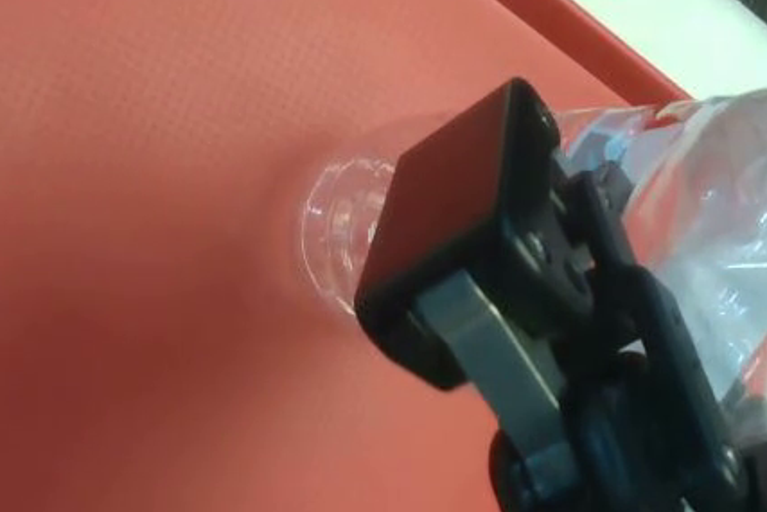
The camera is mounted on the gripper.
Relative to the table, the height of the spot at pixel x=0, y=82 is zero centimetres.
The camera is thirty-three centimetres above the table.
